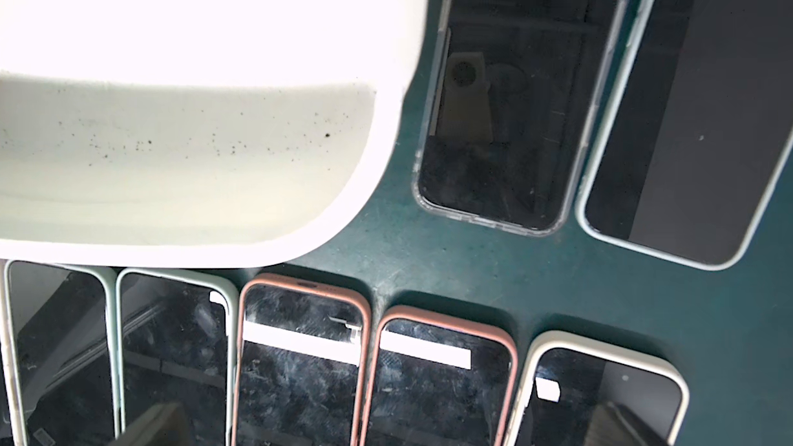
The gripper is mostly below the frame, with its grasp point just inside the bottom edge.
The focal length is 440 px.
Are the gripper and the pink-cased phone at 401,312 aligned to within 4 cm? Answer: nope
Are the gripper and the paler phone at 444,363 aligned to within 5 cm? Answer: nope
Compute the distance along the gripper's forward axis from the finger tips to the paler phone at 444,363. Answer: 4.3 in
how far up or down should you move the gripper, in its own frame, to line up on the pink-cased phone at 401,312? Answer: 2.8 in down
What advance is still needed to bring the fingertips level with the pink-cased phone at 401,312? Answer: 4.7 in
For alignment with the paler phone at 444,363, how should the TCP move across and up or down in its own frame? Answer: 1.4 in right, then 3.8 in down
